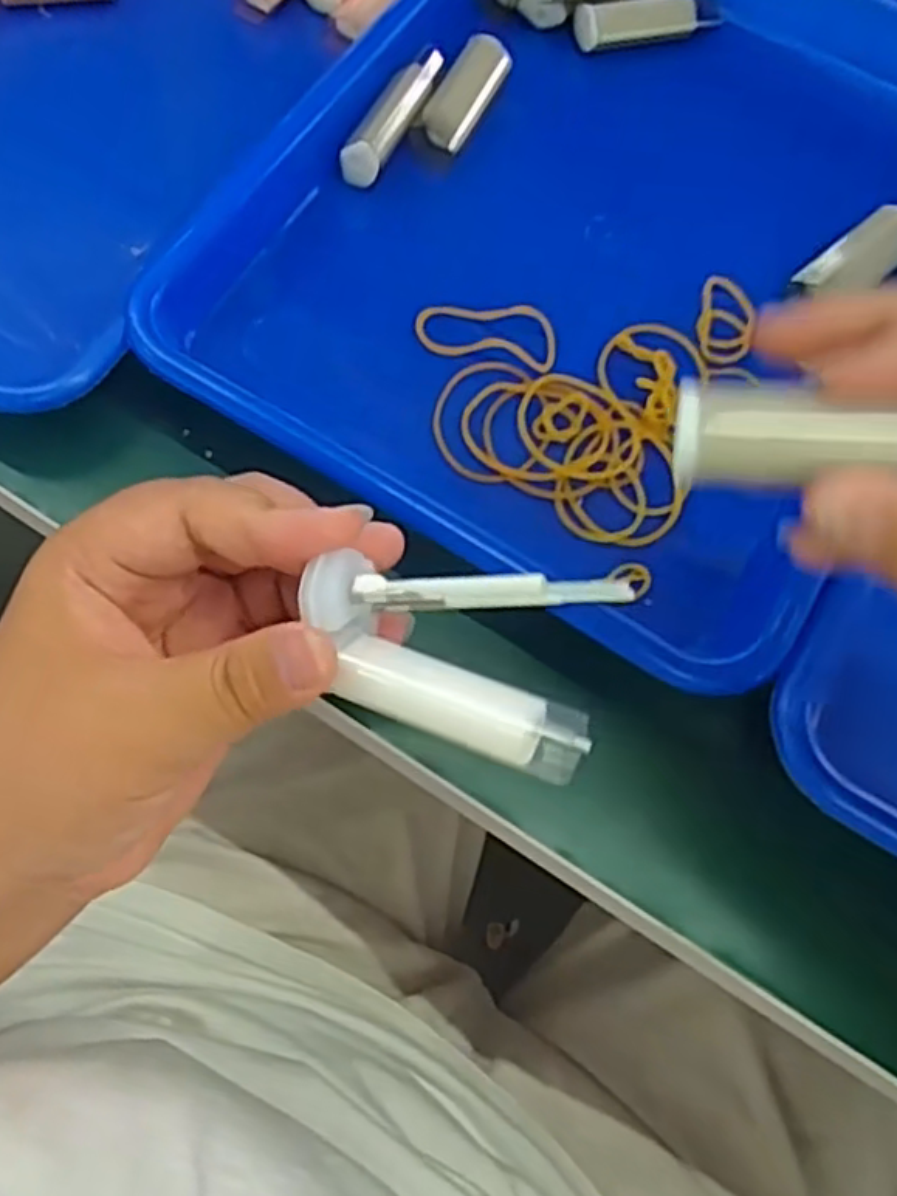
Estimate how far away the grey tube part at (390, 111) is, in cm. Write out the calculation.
Endpoints: (434, 49), (346, 184)
Actual size ≈ 6.4 cm
Apparent size = sqrt((434 - 346)^2 + (184 - 49)^2) = 161 px
Focal length ≈ 930 px
Distance from the camera = focal length * actual size / apparent size = 930 * 6.4 / 161 = 37.0 cm
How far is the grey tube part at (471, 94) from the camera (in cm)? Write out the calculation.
Endpoints: (497, 38), (432, 144)
Actual size ≈ 5.1 cm
Apparent size = sqrt((497 - 432)^2 + (144 - 38)^2) = 124 px
Distance from the camera = focal length * actual size / apparent size = 930 * 5.1 / 124 = 38.2 cm
